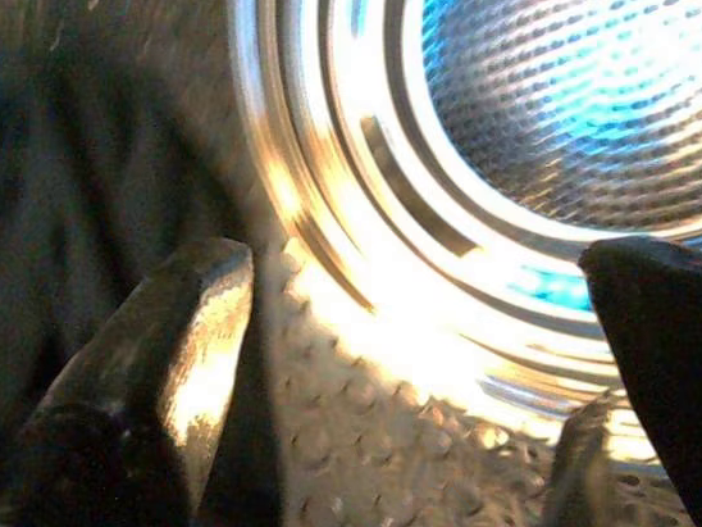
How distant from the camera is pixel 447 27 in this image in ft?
1.442

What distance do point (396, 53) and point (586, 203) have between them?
8.22 inches

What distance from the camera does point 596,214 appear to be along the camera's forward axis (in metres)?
0.427

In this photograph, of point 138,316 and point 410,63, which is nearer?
point 138,316

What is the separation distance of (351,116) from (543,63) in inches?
6.63

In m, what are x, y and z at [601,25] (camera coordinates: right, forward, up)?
(0.191, 0.389, 0.181)

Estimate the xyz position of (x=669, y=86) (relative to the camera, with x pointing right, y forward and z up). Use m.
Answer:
(0.238, 0.383, 0.132)

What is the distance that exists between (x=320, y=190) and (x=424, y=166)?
0.098m

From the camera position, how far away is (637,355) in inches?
3.20

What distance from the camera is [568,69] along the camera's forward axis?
40.9 centimetres

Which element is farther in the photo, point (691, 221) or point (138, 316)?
point (691, 221)

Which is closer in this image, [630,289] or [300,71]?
[630,289]

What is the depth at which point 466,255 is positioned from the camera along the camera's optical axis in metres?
0.468

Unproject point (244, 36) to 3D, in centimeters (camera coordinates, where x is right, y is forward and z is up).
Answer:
(-8.8, 42.1, 18.6)

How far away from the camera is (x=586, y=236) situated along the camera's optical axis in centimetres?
43.1

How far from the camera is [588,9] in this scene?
39.0 centimetres

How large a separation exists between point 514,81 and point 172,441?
43.7 cm

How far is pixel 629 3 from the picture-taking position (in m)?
0.378

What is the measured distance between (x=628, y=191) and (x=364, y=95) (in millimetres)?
238

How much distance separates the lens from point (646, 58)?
0.383 m

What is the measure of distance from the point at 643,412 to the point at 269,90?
417 mm
